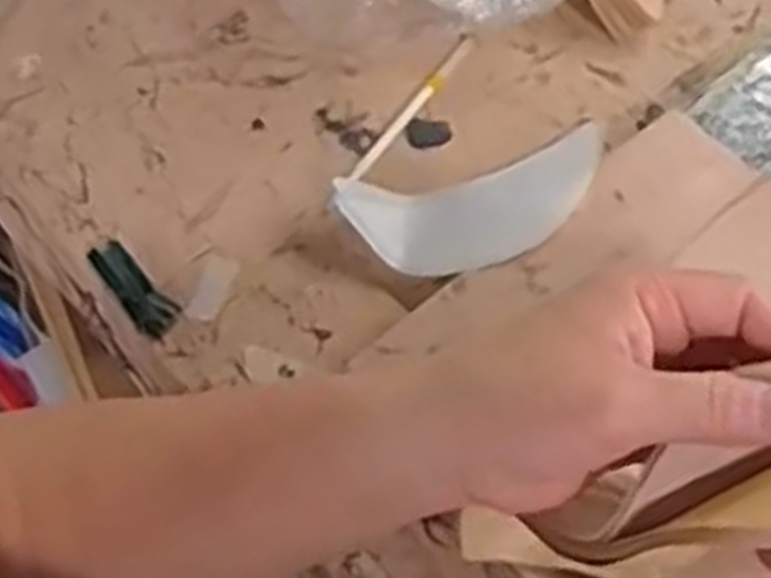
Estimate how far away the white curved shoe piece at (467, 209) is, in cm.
57.0
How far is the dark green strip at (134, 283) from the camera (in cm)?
55.6
